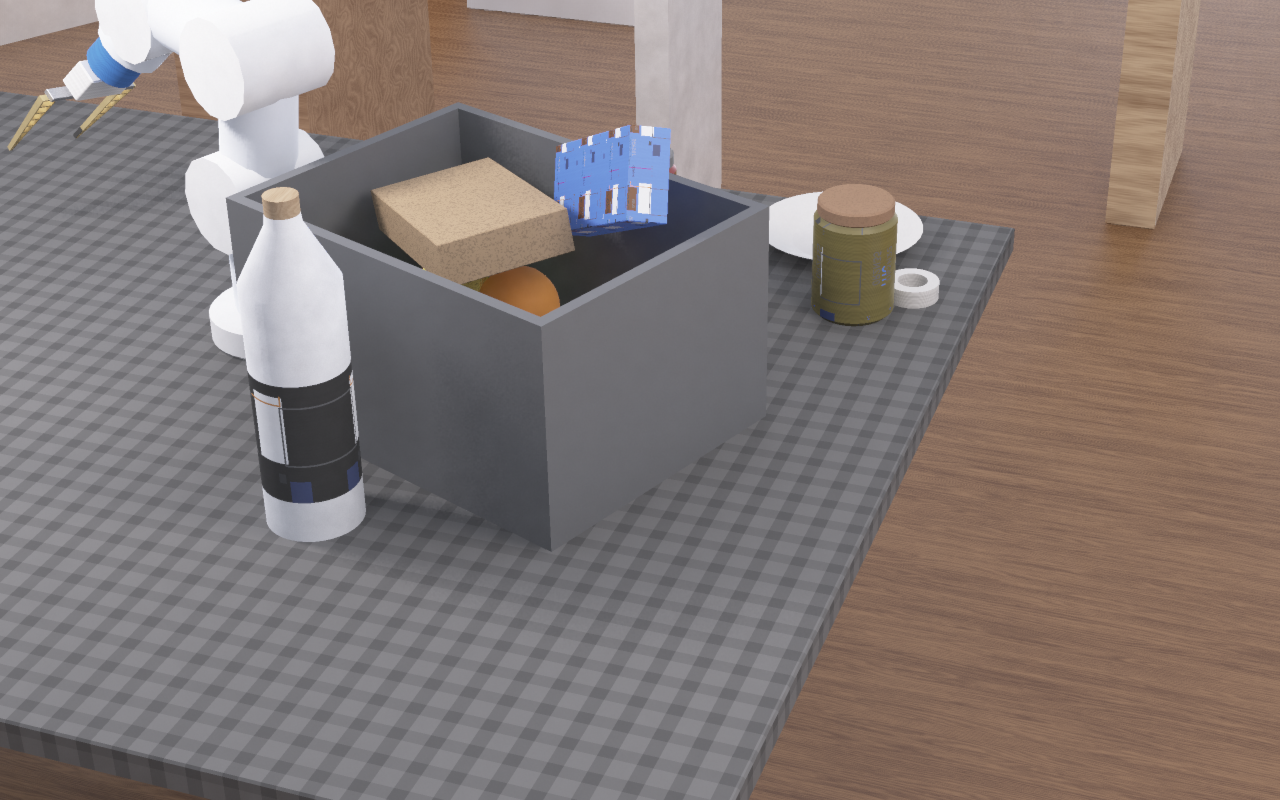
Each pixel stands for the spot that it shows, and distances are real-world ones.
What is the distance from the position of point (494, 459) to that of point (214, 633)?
0.279m

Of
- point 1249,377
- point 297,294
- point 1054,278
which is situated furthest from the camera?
point 1054,278

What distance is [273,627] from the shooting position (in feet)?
5.556

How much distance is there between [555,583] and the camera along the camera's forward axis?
1.741m

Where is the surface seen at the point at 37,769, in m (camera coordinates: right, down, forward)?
(-0.734, 0.450, 2.516)

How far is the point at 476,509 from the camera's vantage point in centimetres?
183.1

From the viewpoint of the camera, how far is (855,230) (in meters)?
2.073

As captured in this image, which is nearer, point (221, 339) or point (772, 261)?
point (221, 339)

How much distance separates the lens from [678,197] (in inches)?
75.67

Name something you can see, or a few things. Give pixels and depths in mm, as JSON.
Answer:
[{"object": "bottle", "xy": [300, 378], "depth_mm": 1721}]

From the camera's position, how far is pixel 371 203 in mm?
2031

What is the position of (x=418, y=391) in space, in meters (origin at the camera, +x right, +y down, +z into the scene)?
(-0.195, -0.007, 1.819)

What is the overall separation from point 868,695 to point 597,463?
3.087ft

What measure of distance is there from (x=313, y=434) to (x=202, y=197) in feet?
1.305

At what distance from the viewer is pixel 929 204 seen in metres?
3.892

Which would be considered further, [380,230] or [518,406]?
[380,230]

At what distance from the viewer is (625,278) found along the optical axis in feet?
5.724

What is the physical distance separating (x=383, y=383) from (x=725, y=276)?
32.1 centimetres
